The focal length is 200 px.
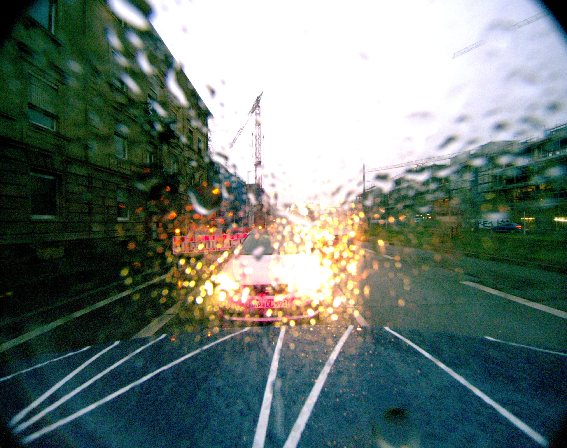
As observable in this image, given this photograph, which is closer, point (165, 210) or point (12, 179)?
point (12, 179)

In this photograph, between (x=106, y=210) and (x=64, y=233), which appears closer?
(x=64, y=233)

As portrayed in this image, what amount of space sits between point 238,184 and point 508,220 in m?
50.6

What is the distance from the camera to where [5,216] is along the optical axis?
673cm

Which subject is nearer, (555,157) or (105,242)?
(105,242)

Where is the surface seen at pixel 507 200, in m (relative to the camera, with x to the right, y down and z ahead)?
(49.67, -5.72, 44.37)

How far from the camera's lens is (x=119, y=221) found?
1149 centimetres

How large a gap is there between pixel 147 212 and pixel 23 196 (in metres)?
7.28

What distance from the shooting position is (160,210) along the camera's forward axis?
15.6 metres

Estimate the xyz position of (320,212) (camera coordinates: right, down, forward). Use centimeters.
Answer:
(1124, -445, 6261)

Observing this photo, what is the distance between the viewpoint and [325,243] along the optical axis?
1048 cm

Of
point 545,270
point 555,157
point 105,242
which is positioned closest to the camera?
point 545,270

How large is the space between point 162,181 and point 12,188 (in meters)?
8.67

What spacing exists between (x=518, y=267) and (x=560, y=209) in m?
58.9

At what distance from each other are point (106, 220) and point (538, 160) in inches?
2472

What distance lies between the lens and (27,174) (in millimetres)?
7329

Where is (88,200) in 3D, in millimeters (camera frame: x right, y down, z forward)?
(-9363, -1247, 9511)

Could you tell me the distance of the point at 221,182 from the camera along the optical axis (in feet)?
79.8

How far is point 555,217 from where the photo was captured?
108 ft

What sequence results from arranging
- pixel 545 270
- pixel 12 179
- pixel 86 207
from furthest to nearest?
pixel 86 207 > pixel 12 179 > pixel 545 270

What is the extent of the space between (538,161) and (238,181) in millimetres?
53216

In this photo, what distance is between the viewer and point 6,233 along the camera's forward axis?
22.1 ft

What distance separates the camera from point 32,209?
7492 mm
